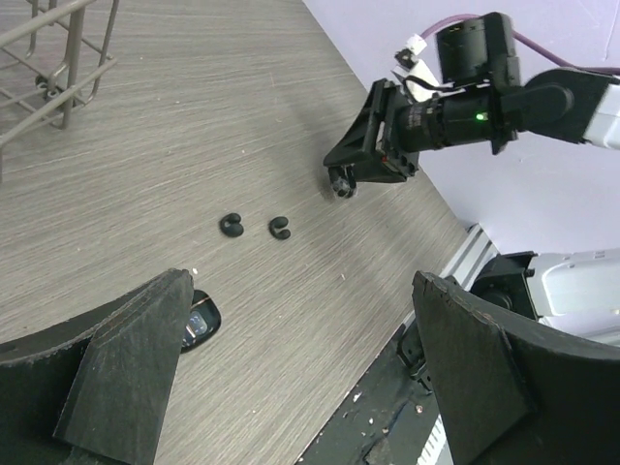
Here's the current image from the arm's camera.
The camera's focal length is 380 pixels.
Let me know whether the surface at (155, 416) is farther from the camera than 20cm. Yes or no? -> no
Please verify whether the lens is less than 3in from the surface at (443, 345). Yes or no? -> no
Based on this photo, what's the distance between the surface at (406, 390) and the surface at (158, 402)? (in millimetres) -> 381mm
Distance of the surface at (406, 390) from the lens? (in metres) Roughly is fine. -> 0.44m
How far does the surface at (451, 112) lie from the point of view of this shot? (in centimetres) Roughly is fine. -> 39cm
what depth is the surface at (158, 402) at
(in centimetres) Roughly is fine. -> 12cm
